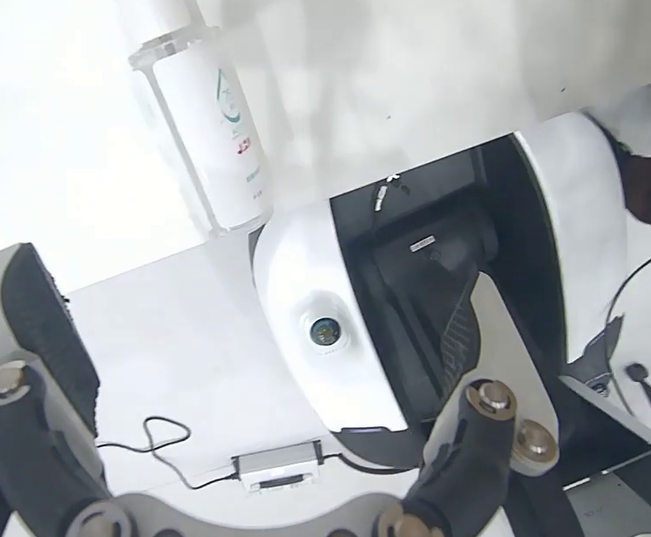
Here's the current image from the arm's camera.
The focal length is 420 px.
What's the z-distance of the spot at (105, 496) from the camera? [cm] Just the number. 6.2
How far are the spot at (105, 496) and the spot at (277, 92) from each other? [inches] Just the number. 7.8
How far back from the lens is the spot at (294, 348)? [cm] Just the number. 66.4
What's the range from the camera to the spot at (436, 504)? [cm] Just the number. 6.7
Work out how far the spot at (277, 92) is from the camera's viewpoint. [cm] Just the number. 21.3
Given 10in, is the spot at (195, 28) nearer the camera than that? yep
